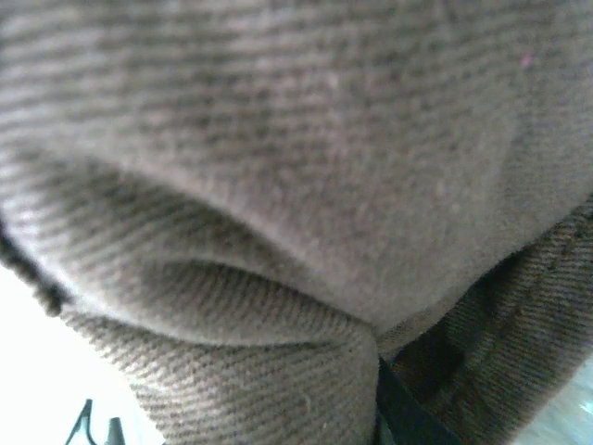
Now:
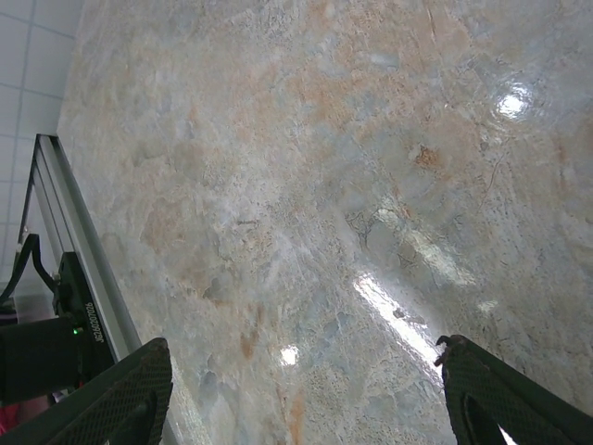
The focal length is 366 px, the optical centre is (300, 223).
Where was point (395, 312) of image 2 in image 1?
out of view
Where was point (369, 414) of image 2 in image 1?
out of view
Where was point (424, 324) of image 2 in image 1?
out of view
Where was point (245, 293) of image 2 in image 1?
out of view
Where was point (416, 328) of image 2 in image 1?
out of view
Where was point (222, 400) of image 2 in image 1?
out of view
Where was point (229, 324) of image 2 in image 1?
out of view
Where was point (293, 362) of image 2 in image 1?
out of view
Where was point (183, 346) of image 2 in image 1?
out of view
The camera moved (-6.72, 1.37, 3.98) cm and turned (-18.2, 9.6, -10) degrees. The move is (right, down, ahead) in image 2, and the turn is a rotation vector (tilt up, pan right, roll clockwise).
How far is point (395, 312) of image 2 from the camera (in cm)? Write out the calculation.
Same point in image 1: out of view, so can't triangulate
Depth by eye: about 12.5 cm
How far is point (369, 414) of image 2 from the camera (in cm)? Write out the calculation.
Same point in image 1: out of view, so can't triangulate
Depth by eye: about 13.2 cm
